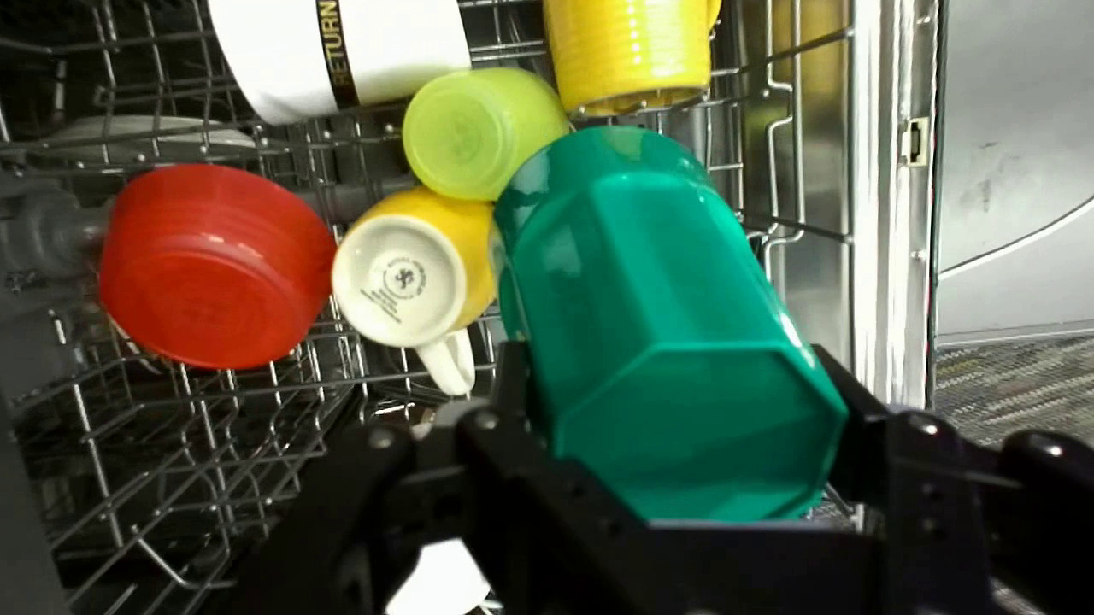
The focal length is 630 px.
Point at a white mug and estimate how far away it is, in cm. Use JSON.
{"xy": [325, 56], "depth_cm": 31.2}
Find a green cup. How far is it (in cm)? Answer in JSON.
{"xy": [693, 407], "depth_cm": 12.9}
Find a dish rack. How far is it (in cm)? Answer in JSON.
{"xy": [161, 449], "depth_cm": 43.3}
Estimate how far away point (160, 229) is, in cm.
29.5
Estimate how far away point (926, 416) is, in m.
0.123
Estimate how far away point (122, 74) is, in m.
0.394
